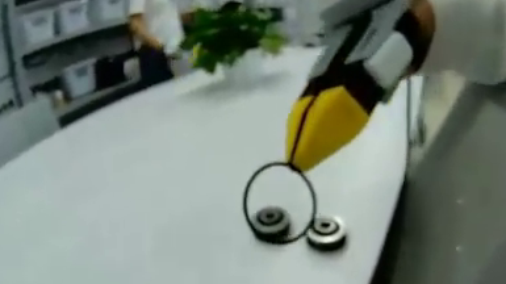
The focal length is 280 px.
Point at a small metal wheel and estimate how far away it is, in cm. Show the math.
Position in the image: (327, 236)
Endpoints: (308, 233), (345, 233)
Span in pixels = 345 − 308 = 37 px
True span ≈ 3.8 cm
Depth = focal length × true span / span in pixels = 280 × 3.8 / 37 = 28.8 cm
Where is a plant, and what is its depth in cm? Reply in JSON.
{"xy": [220, 34], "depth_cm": 81.8}
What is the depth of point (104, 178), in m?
0.460
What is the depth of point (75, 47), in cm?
187.6
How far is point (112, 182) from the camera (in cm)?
44.3
